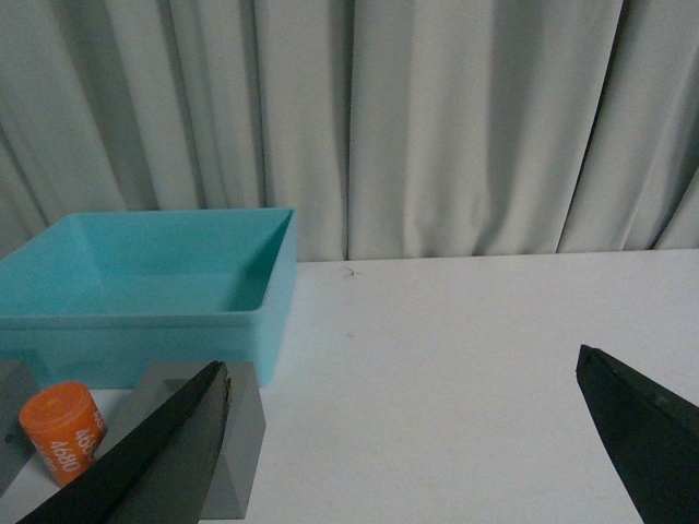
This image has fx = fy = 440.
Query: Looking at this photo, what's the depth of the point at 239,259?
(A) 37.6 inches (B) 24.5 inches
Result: B
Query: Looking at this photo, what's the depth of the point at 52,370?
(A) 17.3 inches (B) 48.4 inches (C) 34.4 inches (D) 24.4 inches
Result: A
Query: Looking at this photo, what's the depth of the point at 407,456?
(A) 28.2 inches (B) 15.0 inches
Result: B
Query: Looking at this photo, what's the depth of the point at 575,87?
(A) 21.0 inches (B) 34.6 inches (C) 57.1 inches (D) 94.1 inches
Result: A
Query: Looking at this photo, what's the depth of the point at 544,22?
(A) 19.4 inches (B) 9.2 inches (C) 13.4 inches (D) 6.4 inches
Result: A
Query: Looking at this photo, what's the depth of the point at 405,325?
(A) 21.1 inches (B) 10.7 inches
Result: A
